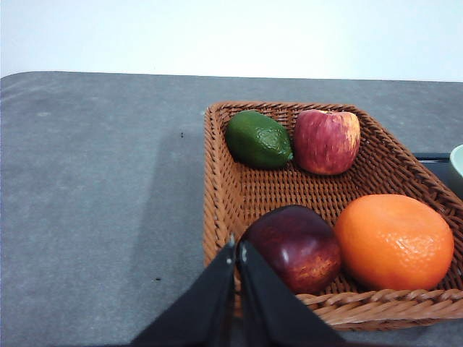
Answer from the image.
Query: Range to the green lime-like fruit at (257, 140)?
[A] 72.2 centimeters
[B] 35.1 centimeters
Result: B
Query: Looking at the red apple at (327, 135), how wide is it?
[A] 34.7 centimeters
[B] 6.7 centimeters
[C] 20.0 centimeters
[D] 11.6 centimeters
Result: B
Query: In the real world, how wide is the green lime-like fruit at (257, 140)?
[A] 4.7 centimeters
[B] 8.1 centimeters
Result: B
